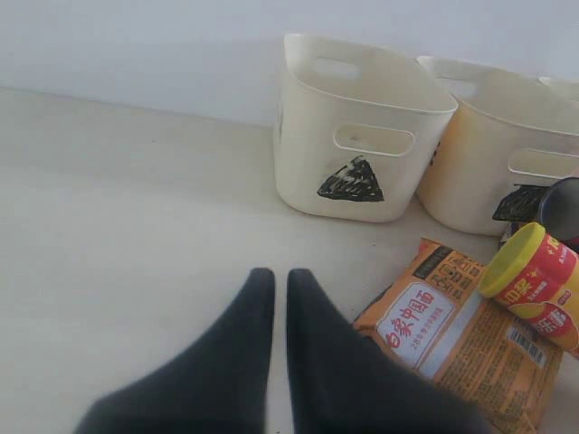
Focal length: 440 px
what is distance of the orange-brown packet at (461, 325) to the camera
Answer in a sentence. It may not be in the frame, in which case answer "absent".
The z-distance from the camera to the orange-brown packet at (461, 325) is 342 millimetres.
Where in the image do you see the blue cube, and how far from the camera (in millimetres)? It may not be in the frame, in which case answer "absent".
absent
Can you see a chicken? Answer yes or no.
No.
